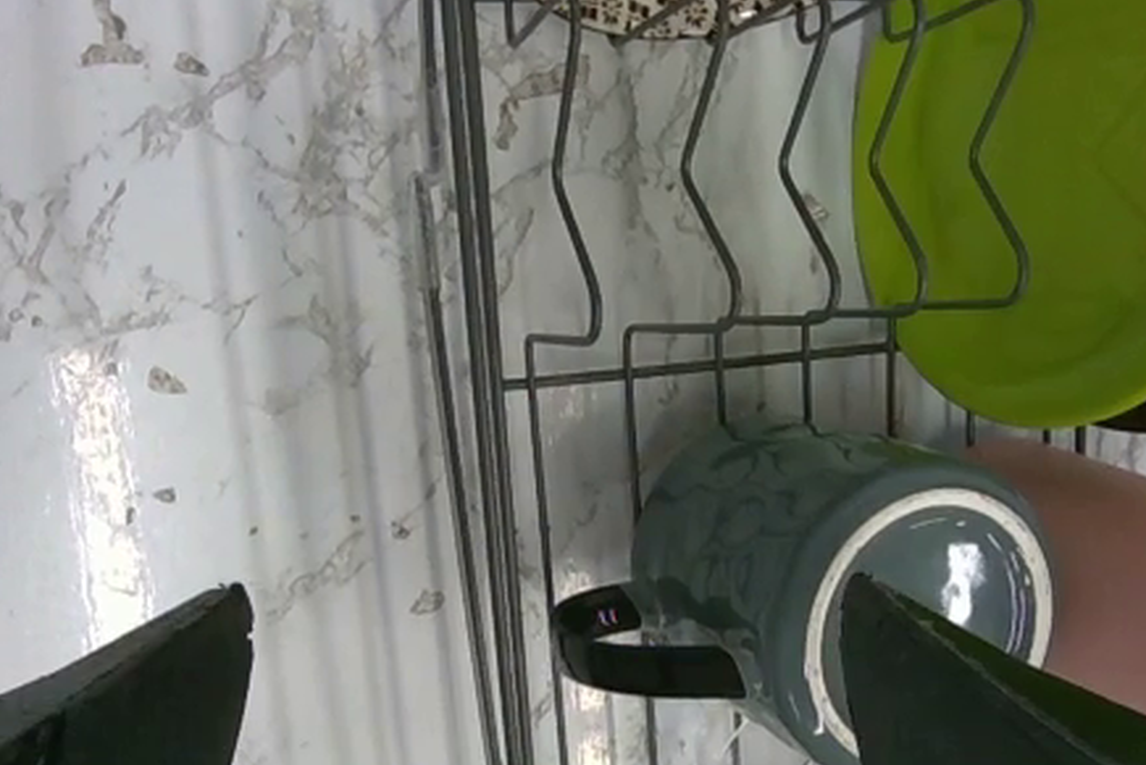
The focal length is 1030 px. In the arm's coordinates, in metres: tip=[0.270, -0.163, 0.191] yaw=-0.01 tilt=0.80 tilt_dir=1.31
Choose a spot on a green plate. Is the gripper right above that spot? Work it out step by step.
Green plate: pixel (1144, 156)
Going straight down, the gripper lands at: (403, 478)
Gap right in the image: about 0.163 m
Gap up in the image: about 0.085 m
Image right, in the arm's axes = (cos(yaw), sin(yaw)) = (cos(-0.01), sin(-0.01)) = (1.000, -0.010)
Image up, in the arm's axes = (-sin(yaw), cos(yaw)) = (0.010, 1.000)
Move = gap right * image right + gap up * image up = 0.163 * (1.000, -0.010) + 0.085 * (0.010, 1.000) = (0.164, 0.083) m
Target = tip + move = (0.270, -0.163) + (0.164, 0.083) = (0.434, -0.080) m
Distance to move = sqrt(0.164^2 + 0.083^2) = 0.184 m
Lined up (within 0.02 m)? 0.184 >= 0.02, so no
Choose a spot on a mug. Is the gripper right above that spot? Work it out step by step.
Mug: pixel (768, 511)
Going straight down, the gripper lands at: (403, 478)
Gap right in the image: about 0.081 m
Gap up in the image: about -0.001 m
Image right, in the arm's axes = (cos(yaw), sin(yaw)) = (cos(-0.01), sin(-0.01)) = (1.000, -0.010)
Image up, in the arm's axes = (-sin(yaw), cos(yaw)) = (0.010, 1.000)
Move = gap right * image right + gap up * image up = 0.081 * (1.000, -0.010) + (-0.001) * (0.010, 1.000) = (0.081, -0.002) m
Target = tip + move = (0.270, -0.163) + (0.081, -0.002) = (0.351, -0.165) m
Distance to move = sqrt(0.081^2 + (-0.002)^2) = 0.081 m
Lined up (within 0.02 m)? 0.081 >= 0.02, so no
